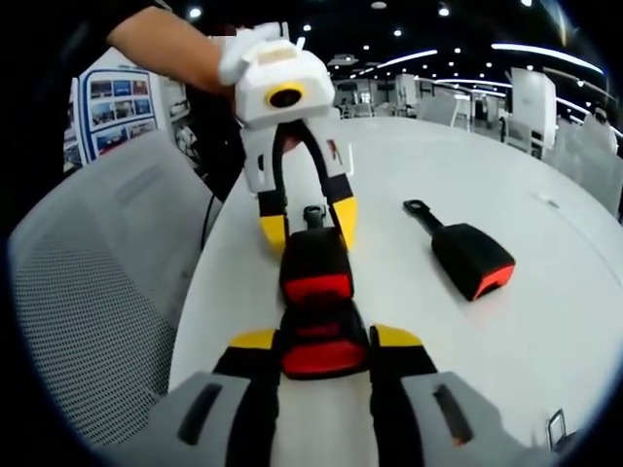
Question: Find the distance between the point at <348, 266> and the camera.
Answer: 0.140 meters.

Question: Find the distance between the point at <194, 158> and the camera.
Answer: 0.960 meters.

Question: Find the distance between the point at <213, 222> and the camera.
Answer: 0.300 meters.

